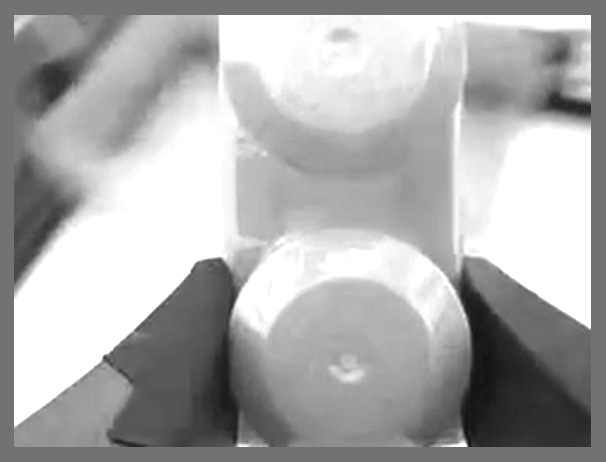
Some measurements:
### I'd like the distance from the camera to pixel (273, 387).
8.4 cm

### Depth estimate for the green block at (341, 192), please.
9.2 cm

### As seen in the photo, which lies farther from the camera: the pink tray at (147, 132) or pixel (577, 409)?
The pink tray at (147, 132)

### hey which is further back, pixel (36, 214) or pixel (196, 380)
Pixel (36, 214)

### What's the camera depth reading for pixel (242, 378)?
8.6 cm

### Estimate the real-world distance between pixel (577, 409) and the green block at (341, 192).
3.5 cm

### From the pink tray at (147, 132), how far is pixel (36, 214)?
9.8 cm

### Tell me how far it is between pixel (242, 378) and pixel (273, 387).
0.4 cm

